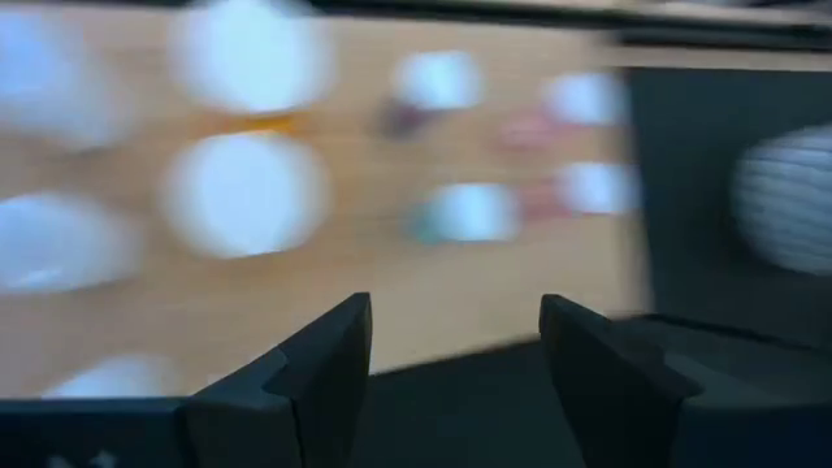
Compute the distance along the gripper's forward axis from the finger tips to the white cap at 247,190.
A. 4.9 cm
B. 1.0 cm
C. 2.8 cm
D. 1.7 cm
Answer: A.
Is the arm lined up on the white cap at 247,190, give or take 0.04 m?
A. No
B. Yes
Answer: A.
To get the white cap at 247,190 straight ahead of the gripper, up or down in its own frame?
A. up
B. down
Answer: A.
